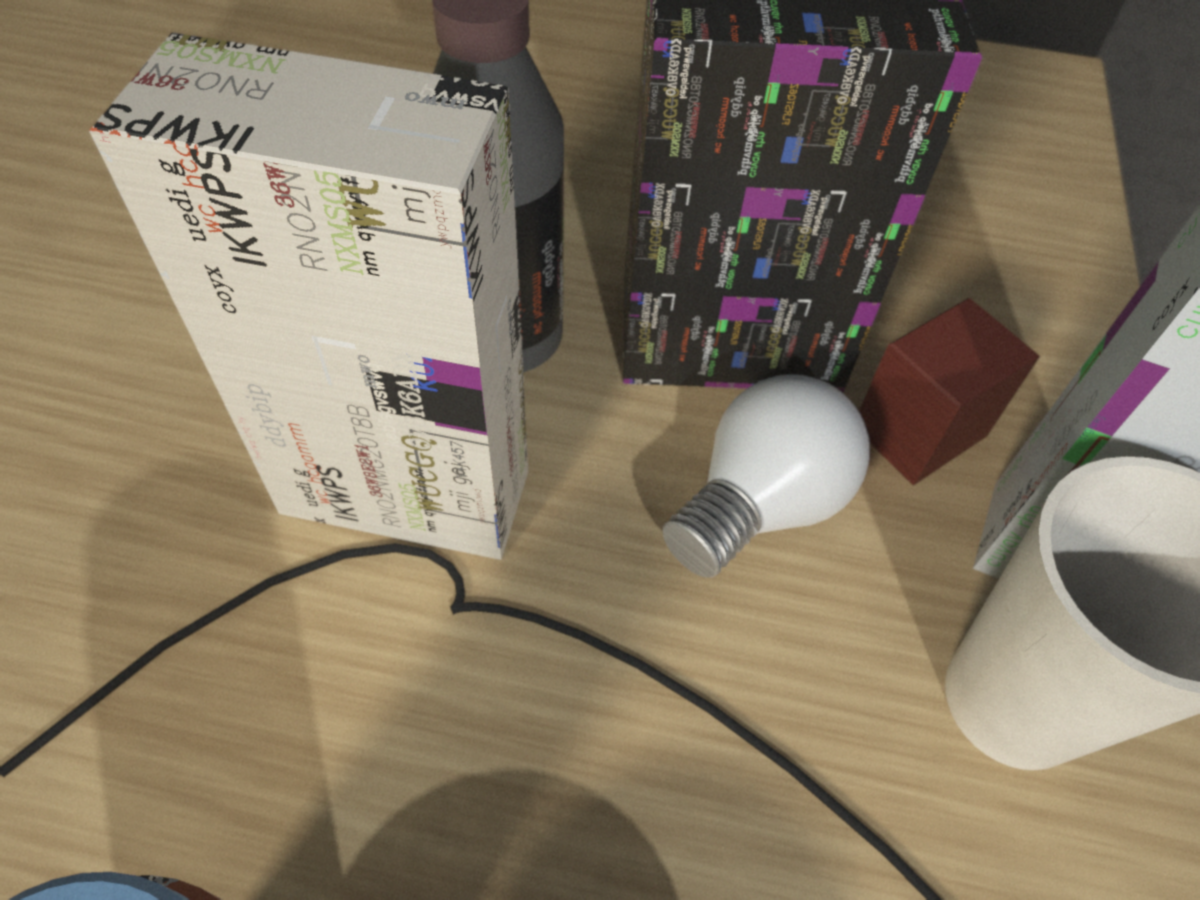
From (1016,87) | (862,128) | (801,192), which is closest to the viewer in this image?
(862,128)

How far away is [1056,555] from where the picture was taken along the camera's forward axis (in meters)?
0.292

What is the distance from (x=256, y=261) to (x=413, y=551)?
0.459 ft

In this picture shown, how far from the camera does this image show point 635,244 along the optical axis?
1.096 feet

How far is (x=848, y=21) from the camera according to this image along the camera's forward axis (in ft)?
0.902

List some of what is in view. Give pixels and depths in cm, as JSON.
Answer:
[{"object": "block", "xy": [943, 389], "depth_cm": 33.4}, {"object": "cup", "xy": [1126, 586], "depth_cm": 29.2}]

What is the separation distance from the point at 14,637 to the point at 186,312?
0.151 metres

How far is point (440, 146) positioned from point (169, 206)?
0.235 ft

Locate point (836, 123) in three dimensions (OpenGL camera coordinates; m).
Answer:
(0.074, 0.102, -0.288)

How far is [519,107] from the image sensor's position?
30.3cm

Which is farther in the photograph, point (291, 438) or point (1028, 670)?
point (291, 438)

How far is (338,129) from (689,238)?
0.482 feet

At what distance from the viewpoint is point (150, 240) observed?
0.785 feet

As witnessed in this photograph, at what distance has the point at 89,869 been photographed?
28.4 cm

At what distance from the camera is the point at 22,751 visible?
30.0 centimetres

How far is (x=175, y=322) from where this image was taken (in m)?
0.409

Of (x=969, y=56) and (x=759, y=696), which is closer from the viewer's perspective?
(x=969, y=56)

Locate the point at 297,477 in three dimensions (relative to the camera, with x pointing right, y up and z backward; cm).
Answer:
(-10.7, -1.0, -32.8)
